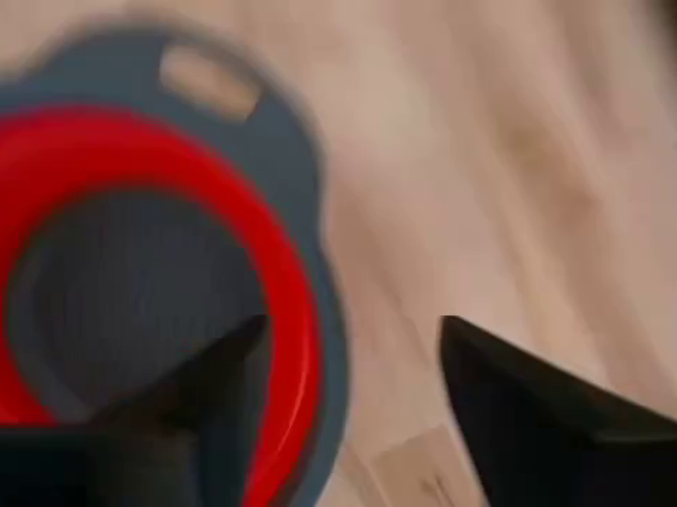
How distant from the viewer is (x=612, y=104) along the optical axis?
0.727 feet

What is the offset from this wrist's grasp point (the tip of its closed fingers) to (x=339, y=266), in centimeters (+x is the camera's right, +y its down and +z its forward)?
(-0.4, -1.2, 11.8)

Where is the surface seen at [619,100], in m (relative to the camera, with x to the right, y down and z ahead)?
(0.131, -0.072, 0.221)

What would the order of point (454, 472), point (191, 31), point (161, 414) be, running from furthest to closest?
point (454, 472)
point (191, 31)
point (161, 414)

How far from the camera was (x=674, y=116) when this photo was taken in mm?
223

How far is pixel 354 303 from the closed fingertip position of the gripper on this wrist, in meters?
0.121

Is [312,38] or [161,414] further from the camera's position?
[312,38]

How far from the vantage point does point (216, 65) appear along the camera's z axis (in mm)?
215

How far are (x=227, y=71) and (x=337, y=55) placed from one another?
0.053m

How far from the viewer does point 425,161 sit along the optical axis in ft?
0.730

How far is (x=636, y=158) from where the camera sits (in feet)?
0.737

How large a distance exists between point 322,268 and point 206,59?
0.114 m

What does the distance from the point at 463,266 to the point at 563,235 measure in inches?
1.98

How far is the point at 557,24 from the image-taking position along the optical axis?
217 mm

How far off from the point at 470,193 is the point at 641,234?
0.280 feet

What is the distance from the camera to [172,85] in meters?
0.215

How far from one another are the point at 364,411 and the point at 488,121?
15.6cm

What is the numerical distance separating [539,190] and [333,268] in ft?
0.347

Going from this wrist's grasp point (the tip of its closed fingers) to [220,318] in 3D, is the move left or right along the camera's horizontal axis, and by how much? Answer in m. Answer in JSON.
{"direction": "left", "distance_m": 0.056}

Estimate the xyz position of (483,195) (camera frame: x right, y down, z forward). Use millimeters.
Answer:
(69, -28, 225)

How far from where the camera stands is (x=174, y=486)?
0.170 feet

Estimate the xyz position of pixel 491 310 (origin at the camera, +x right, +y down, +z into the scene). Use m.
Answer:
(0.076, 0.028, 0.232)

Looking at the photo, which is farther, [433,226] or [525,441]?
[433,226]

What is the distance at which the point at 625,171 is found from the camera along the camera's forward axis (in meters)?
0.225

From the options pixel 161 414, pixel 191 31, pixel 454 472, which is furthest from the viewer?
pixel 454 472

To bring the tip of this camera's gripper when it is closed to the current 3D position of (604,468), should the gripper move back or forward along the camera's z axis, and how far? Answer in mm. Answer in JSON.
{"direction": "back", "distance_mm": 53}

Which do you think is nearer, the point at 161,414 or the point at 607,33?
the point at 161,414
